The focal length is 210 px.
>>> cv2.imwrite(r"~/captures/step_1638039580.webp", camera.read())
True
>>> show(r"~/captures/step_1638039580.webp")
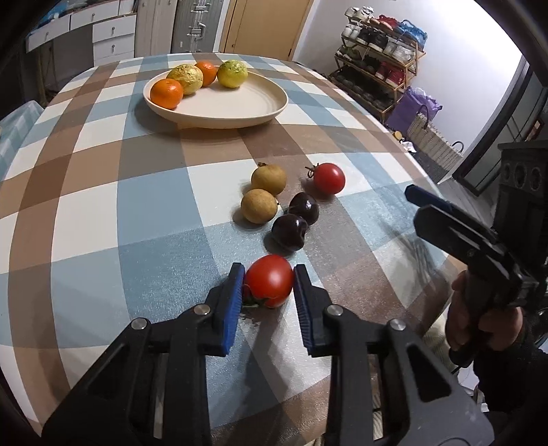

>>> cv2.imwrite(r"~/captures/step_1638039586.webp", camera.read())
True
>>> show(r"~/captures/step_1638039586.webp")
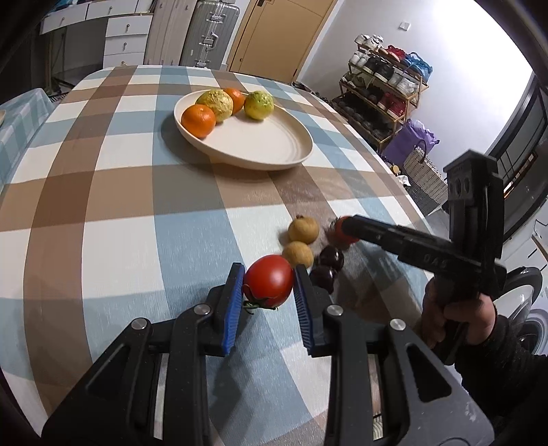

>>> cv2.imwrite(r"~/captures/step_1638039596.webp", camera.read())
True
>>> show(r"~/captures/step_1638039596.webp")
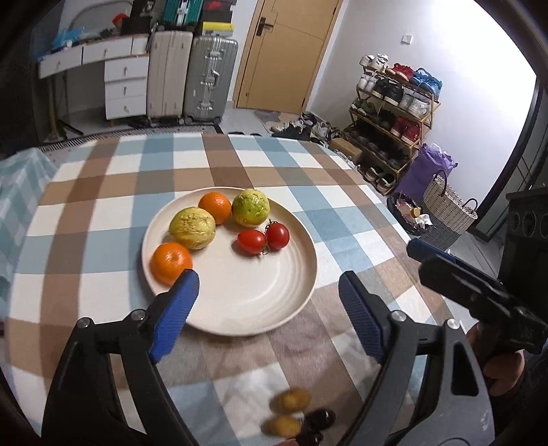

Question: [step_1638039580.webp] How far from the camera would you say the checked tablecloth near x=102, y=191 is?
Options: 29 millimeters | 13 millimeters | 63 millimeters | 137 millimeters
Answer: 137 millimeters

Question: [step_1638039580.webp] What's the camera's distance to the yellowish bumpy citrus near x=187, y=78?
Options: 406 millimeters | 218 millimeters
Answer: 218 millimeters

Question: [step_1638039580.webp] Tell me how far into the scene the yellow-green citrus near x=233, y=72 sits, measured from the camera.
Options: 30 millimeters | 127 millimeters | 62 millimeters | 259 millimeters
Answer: 259 millimeters

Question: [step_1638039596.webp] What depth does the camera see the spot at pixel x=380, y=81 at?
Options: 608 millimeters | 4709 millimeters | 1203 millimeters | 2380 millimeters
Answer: 1203 millimeters

